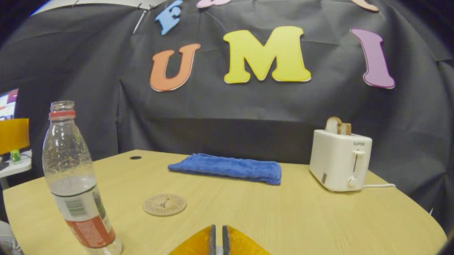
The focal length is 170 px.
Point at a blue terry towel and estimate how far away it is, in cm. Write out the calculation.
Location: (200, 164)
Endpoints: (181, 161), (281, 174)
Size in pixels = √((281 - 181)² + (174 - 161)²) = 101 px
True size ≈ 33.4 cm
Distance = focal length · true size / size in pixels = 170 · 33.4 / 101 = 56.2 cm
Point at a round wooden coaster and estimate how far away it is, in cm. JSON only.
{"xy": [164, 205], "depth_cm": 32.1}
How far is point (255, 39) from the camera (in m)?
0.572
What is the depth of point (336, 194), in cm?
35.6
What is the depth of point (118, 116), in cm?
92.2
